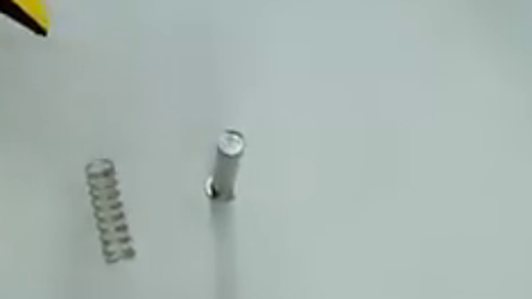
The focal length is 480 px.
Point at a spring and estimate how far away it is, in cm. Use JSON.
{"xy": [107, 207], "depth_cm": 24.7}
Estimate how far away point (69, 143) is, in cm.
25.9
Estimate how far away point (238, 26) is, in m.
0.29
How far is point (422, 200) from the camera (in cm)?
25.6
